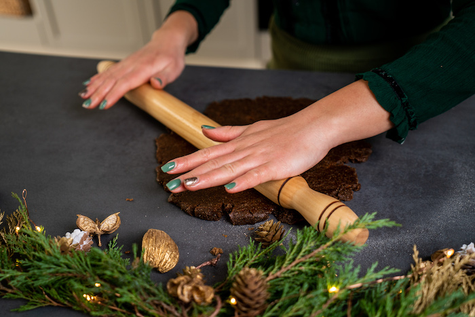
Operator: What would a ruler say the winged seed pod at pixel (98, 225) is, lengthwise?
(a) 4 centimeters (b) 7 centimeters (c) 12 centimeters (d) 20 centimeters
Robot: (a)
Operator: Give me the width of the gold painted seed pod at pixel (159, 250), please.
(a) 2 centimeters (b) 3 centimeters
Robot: (b)
